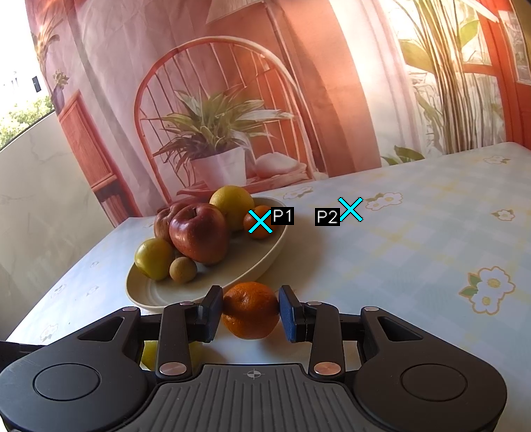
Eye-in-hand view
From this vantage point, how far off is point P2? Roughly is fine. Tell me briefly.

Estimated at 28 centimetres.

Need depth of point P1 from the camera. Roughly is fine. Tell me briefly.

27 centimetres or so.

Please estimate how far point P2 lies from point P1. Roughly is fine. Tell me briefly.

Straight line: 10 centimetres.

